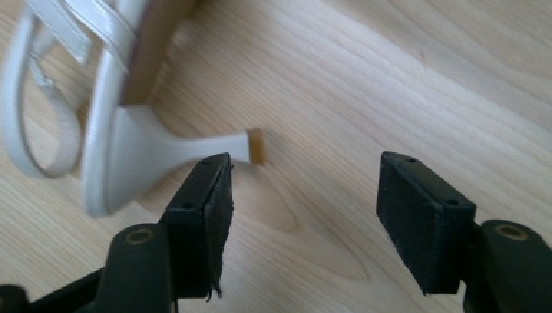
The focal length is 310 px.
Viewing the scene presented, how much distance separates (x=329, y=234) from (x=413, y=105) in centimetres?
7.4

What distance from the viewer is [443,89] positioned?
148 millimetres

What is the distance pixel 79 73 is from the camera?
15.8cm

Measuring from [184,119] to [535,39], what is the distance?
0.574 ft

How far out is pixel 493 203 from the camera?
5.64 inches

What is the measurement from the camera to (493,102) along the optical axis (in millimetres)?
146

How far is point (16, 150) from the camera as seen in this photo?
11.7 centimetres

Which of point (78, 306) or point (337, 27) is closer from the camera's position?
point (78, 306)

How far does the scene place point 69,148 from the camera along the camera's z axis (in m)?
0.151

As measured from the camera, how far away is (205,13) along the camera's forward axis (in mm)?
156

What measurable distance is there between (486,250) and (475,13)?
136mm

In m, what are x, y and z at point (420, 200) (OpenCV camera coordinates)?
(0.035, 0.011, 0.074)

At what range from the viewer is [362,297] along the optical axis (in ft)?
0.471

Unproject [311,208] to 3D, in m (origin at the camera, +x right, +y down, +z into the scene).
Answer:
(0.017, 0.025, 0.147)

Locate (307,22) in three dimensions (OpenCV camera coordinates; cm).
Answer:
(1.6, -6.7, 15.3)

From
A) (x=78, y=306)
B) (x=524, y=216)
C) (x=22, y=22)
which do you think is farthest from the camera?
(x=524, y=216)

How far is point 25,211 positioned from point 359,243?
0.163 meters

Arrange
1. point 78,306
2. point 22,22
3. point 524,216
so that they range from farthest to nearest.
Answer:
point 524,216 > point 22,22 > point 78,306

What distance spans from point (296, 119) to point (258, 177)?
0.108ft

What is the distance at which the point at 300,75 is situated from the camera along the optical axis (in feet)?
0.498

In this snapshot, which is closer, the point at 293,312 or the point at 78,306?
the point at 78,306

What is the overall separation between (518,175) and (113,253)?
6.59 inches

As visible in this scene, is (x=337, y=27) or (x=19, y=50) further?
(x=337, y=27)
